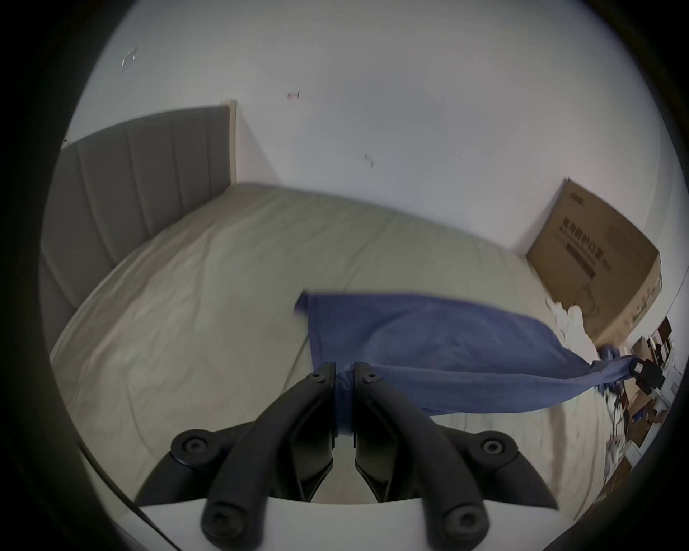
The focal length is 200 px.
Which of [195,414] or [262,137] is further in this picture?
[262,137]

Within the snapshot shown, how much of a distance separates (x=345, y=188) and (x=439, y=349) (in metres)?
0.701

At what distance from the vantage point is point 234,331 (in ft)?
0.914

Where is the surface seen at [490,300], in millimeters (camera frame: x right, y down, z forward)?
(388, 64, 454)

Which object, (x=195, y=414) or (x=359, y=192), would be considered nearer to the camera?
(x=195, y=414)

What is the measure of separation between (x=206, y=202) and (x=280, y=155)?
0.353 m

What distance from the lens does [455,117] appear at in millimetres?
522

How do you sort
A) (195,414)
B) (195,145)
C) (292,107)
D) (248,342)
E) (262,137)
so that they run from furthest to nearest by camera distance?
(262,137) > (292,107) > (195,145) > (248,342) > (195,414)

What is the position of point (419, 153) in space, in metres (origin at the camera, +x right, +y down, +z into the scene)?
(0.282, -0.464, 0.648)

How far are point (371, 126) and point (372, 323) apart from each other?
69.2 cm

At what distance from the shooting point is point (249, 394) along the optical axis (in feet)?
0.707

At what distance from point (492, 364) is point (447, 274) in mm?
266

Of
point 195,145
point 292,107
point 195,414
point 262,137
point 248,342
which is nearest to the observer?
point 195,414

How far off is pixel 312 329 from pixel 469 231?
84.7 cm

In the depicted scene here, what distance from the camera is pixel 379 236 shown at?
0.577m

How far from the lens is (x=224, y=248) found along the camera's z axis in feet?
1.376

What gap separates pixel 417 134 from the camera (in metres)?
0.603

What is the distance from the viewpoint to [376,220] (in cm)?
66.4

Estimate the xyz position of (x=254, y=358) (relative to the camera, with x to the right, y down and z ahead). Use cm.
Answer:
(-12.8, 11.6, 25.5)

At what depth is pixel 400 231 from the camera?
0.635m

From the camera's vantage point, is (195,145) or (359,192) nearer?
(195,145)

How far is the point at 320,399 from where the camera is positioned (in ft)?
0.244

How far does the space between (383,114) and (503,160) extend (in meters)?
0.519
